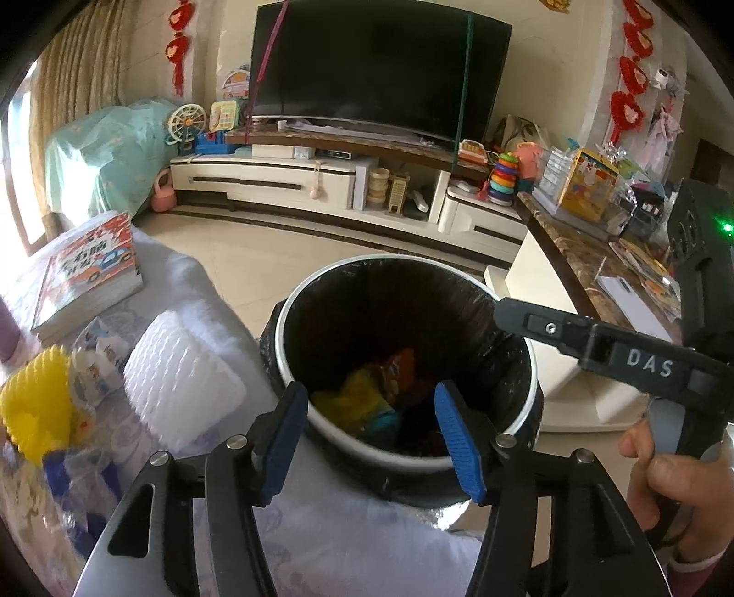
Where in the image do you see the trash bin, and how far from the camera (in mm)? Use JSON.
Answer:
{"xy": [530, 368], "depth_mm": 189}

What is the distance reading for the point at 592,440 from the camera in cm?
62.0

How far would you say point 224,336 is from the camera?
0.195 m

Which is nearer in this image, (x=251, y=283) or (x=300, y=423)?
(x=300, y=423)

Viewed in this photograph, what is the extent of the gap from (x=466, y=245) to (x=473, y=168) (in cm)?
34.9

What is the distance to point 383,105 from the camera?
1010 millimetres

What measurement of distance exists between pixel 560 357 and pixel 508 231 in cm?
70.1

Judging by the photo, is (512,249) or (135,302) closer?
(135,302)

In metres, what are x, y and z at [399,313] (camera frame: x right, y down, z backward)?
(0.029, -0.002, -0.299)

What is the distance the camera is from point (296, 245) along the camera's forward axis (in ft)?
3.834

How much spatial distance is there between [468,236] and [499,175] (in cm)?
31.3

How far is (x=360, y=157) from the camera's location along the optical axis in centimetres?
116.6

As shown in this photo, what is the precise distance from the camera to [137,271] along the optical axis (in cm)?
21.4

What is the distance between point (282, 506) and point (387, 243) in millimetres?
1204

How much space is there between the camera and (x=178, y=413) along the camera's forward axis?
110mm

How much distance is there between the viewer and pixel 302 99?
1.043 m

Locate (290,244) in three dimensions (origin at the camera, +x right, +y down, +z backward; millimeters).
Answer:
(-352, -306, -1169)

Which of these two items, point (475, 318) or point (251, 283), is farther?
point (251, 283)
